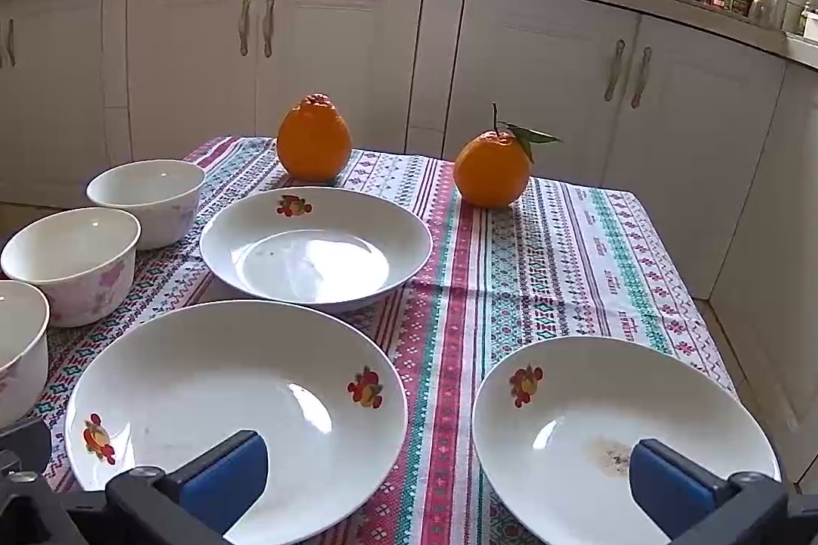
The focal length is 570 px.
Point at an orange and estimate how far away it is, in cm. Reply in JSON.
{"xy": [312, 140], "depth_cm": 55.9}
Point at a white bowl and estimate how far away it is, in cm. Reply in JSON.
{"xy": [76, 256], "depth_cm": 37.0}
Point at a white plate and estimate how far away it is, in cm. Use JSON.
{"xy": [194, 376], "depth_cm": 31.4}
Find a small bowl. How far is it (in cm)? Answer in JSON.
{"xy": [135, 185], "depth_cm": 45.7}
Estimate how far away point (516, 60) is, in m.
1.14
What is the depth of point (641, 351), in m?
0.36
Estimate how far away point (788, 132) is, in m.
1.06
